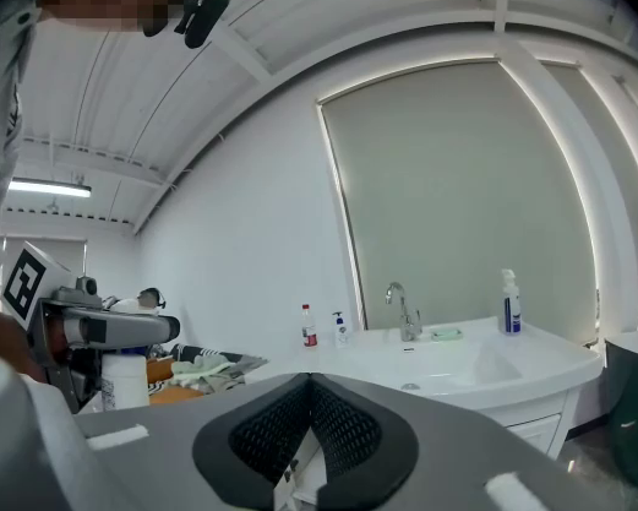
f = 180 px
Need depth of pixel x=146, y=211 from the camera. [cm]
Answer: It's roughly 232.0cm from the lens.
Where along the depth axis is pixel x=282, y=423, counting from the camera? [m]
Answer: 0.066m, roughly.
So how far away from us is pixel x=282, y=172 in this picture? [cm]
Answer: The camera is 122.0cm from pixel x=282, y=172.
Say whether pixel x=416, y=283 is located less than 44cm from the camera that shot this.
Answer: no
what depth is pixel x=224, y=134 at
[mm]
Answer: 1644mm.
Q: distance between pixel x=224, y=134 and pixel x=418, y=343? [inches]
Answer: About 92.1in apart.
